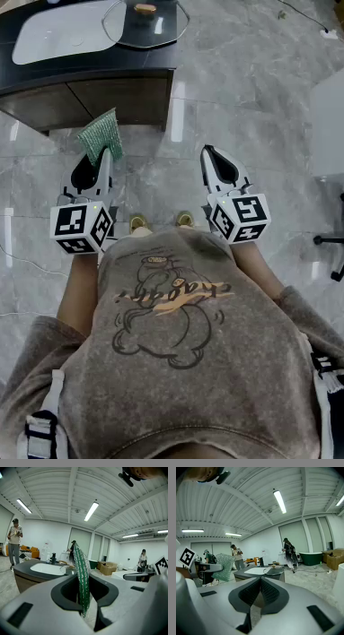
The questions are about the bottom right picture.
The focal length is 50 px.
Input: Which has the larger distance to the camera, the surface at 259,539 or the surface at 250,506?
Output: The surface at 259,539.
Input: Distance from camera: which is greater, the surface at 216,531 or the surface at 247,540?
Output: The surface at 247,540.
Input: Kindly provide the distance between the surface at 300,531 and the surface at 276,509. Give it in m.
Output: Around 1.9 m.
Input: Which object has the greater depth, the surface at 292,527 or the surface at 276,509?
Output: The surface at 292,527.
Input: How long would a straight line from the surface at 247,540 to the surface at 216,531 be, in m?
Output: Around 2.6 m.
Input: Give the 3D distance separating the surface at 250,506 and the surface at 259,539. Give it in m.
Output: Around 2.4 m.
